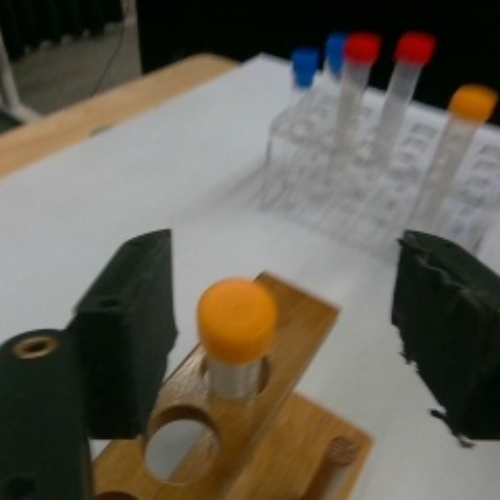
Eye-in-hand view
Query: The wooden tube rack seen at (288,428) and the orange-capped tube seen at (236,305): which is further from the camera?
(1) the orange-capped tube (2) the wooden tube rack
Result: 2
